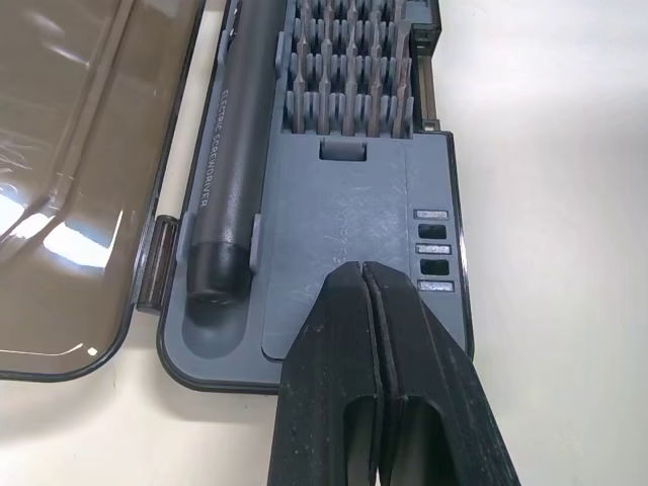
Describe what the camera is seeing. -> An open tool case lies on a pale surface, with its see-through brownish lid folded out to the left. Inside the grey-blue tray are a dark cylindrical tool and rows of metal bits. Black gripper jaws reach in from the bottom, close together.
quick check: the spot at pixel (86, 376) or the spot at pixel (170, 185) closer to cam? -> spot at pixel (86, 376)
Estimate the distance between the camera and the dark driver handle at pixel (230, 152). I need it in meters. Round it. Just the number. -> 0.11
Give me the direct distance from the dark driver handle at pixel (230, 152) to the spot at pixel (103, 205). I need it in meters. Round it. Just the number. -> 0.04
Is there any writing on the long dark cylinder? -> Yes, it has the words "ELECTRIC SCREWDRIVER" printed along its side.
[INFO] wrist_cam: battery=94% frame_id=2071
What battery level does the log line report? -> The log line reports a battery level of 94%.
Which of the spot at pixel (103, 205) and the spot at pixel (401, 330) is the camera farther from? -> spot at pixel (103, 205)
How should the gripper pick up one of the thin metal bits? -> Pinch it gently and lift it straight out.
